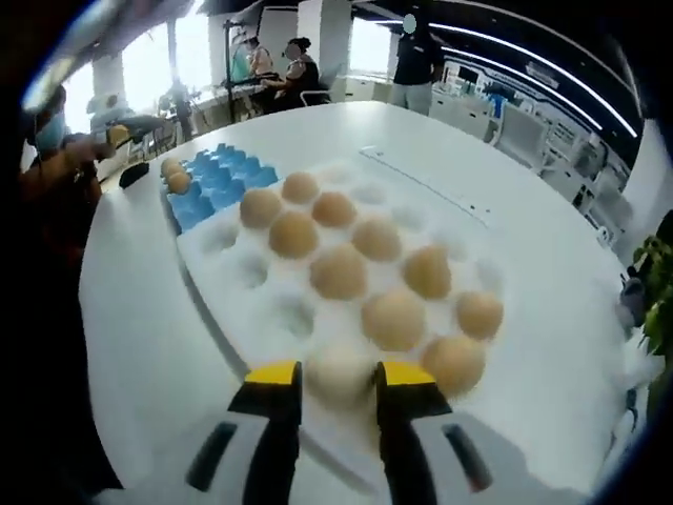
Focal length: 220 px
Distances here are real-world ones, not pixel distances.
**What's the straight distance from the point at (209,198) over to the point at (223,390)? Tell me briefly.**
About 203 mm.

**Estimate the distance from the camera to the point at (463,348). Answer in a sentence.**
The depth is 112 mm.

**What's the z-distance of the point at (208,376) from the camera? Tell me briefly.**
Maybe 131 mm.

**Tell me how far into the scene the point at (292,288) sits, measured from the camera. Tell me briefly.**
155 mm.

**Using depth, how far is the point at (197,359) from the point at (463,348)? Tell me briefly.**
Straight line: 194 mm.

